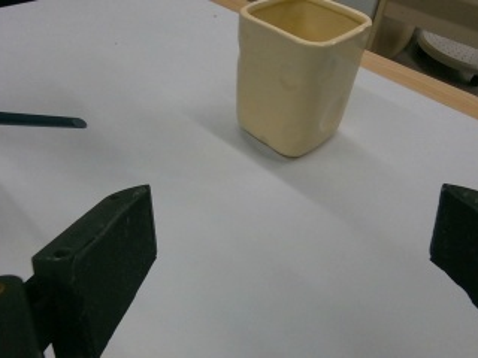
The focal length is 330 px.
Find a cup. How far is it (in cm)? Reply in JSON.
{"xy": [299, 73], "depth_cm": 22.4}
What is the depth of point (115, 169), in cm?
26.8
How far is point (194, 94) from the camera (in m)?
0.350
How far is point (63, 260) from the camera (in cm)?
5.9
